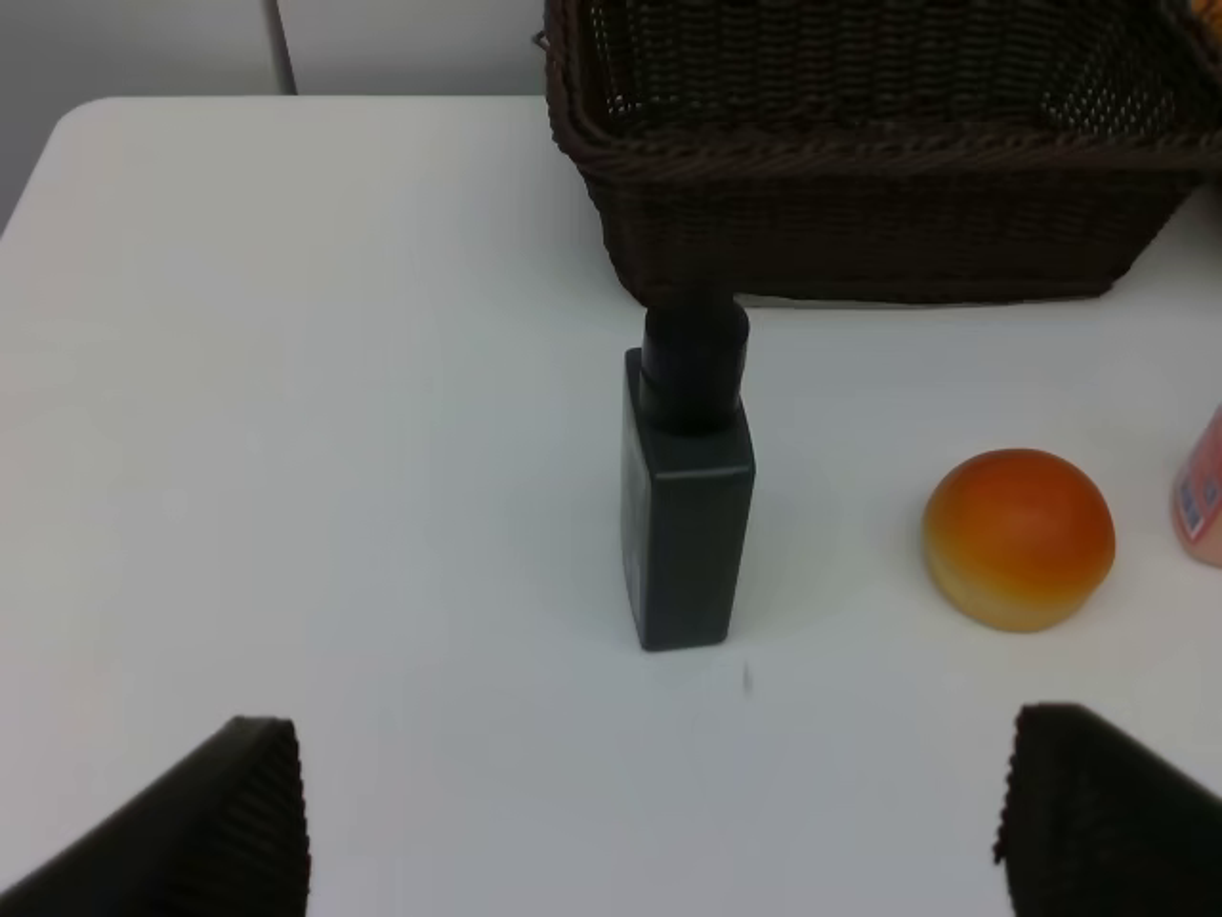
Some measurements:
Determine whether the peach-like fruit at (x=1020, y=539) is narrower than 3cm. No.
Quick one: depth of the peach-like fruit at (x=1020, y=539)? 41.2cm.
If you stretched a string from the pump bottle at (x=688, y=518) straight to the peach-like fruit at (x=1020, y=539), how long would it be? 13.2cm.
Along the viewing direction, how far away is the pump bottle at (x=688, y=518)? 35.9cm.
